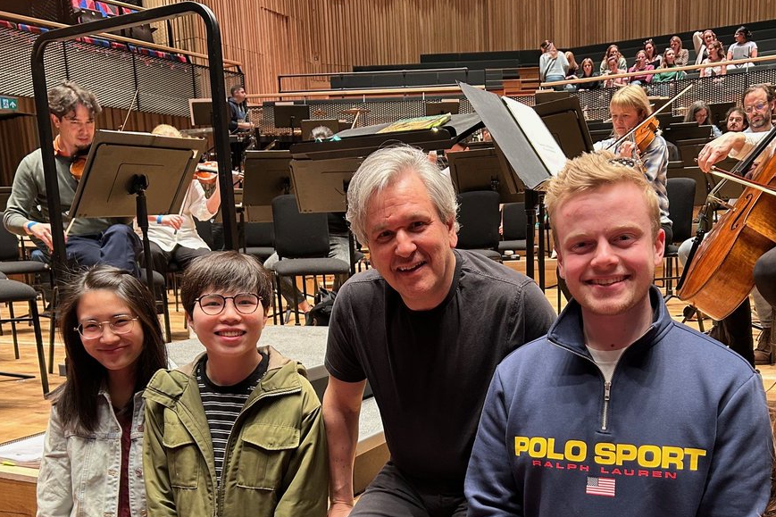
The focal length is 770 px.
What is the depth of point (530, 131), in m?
2.314
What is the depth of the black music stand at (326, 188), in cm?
362.3
